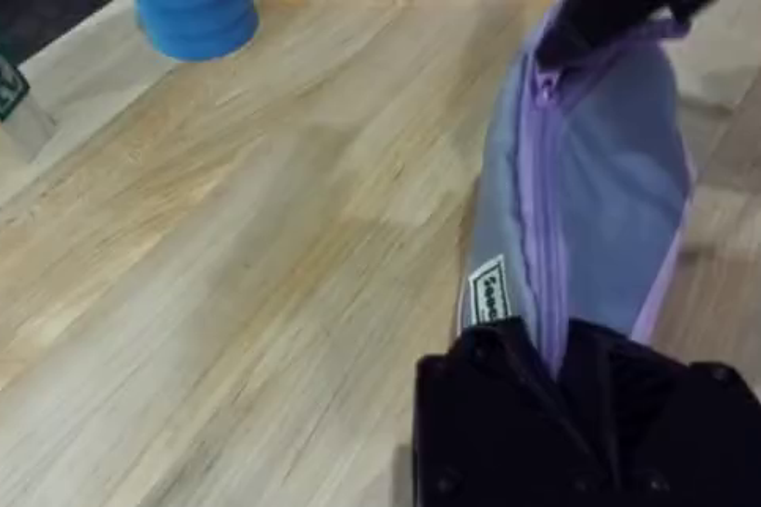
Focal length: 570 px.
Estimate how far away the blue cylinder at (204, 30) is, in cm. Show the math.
Real size ≈ 7.1 cm
Edges: (144, 30), (256, 30)
Size in pixels = 256 - 144 = 112 px
Distance from the camera = focal length * real size / size in pixels = 570 * 7.1 / 112 = 36.1 cm
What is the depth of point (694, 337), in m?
0.28
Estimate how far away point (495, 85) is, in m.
0.37
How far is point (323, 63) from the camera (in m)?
0.38
